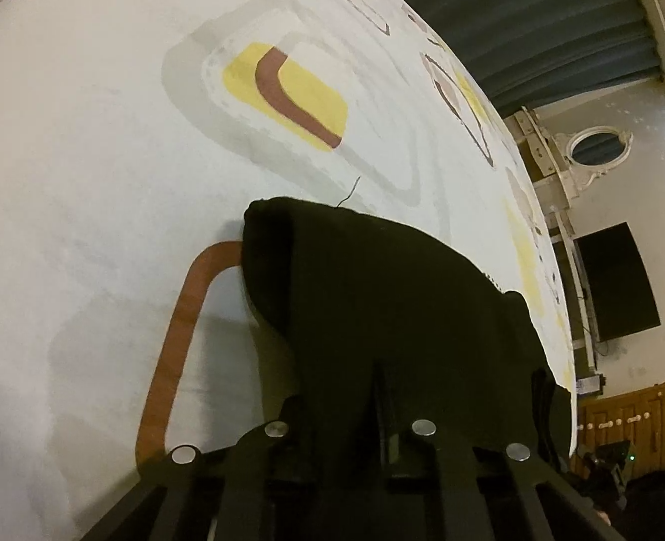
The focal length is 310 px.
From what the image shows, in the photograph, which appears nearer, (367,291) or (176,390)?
(176,390)

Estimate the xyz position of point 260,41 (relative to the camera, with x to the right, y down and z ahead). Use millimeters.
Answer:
(-51, -157, 162)

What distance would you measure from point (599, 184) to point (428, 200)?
2.92 metres

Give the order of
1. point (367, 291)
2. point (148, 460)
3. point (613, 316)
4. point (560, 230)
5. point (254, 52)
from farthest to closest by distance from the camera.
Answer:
1. point (560, 230)
2. point (613, 316)
3. point (254, 52)
4. point (367, 291)
5. point (148, 460)

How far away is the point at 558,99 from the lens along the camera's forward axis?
86.31 inches

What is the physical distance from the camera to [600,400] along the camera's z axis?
1127 mm

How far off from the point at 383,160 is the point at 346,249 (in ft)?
0.40

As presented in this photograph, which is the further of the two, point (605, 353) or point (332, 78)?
point (605, 353)

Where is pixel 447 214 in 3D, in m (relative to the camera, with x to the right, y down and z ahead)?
(0.105, -0.053, 0.264)

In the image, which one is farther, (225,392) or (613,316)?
(613,316)

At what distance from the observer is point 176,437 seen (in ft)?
0.24

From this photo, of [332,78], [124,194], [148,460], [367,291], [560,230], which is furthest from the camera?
[560,230]

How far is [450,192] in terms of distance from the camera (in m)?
0.29

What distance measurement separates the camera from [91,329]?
0.07 m

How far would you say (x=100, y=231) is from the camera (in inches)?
2.98

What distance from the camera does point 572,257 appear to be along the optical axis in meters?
1.69

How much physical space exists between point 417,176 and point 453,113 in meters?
0.33

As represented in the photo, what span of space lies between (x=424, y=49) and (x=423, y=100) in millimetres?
387

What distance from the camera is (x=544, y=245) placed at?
32.48 inches

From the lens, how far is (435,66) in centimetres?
55.4

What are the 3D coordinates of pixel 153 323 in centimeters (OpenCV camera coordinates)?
(-5.5, 1.5, 8.1)

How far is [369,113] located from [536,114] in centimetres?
332.2

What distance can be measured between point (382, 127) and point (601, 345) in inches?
86.33
